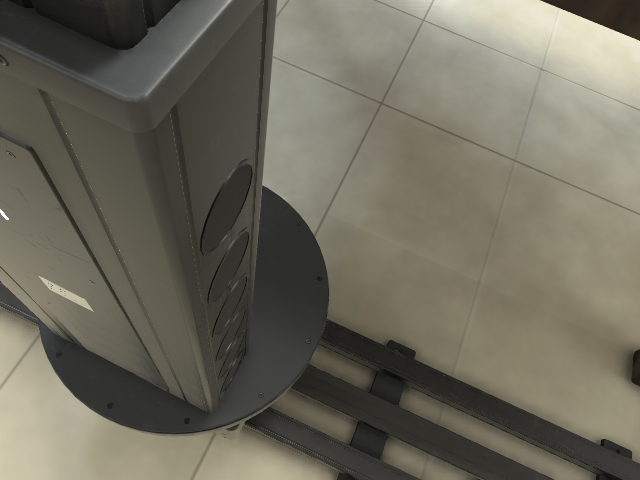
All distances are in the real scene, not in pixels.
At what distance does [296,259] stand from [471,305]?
48.2 cm

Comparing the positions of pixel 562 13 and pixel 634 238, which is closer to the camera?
pixel 634 238

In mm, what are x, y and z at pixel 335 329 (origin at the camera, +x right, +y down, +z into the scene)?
(31, 176, 1006)

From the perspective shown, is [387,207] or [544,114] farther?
[544,114]

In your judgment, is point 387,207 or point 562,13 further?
point 562,13

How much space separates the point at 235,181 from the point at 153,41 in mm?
131

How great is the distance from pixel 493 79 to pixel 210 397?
124.1cm

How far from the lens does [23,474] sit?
852 mm

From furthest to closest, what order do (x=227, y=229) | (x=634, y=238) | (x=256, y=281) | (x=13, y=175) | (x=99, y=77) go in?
1. (x=634, y=238)
2. (x=256, y=281)
3. (x=227, y=229)
4. (x=13, y=175)
5. (x=99, y=77)

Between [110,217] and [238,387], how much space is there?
1.713 feet

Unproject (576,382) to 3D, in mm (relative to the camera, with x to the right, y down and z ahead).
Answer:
(538, 299, 1071)

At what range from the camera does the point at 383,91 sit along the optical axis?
4.515 ft

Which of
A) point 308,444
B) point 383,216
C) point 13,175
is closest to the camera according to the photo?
point 13,175

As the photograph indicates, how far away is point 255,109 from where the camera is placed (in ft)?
0.901

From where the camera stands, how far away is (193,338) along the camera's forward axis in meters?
0.391

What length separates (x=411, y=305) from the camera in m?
1.097

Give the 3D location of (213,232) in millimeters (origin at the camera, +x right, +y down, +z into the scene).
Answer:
(-63, -4, 303)

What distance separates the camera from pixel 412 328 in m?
1.073

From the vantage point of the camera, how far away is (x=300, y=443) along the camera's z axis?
2.951 feet

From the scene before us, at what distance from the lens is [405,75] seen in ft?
4.647

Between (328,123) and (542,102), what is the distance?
634 mm

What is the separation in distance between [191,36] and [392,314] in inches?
37.59

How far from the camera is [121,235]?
266 mm
